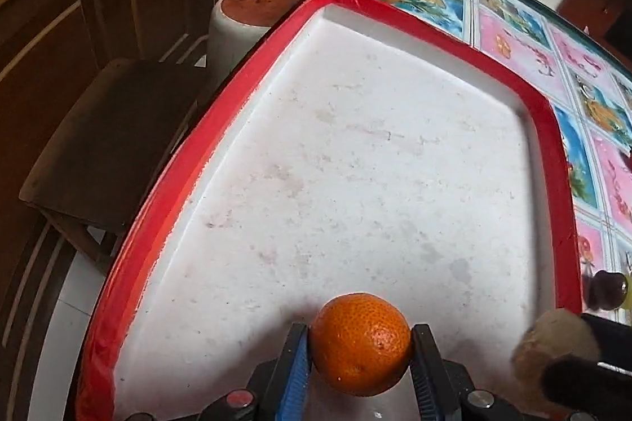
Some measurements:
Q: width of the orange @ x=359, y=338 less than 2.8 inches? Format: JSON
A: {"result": true}
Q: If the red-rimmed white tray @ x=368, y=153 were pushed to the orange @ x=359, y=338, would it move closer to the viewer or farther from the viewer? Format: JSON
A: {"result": "closer"}
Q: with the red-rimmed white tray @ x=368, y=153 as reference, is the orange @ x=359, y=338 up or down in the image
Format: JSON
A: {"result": "down"}
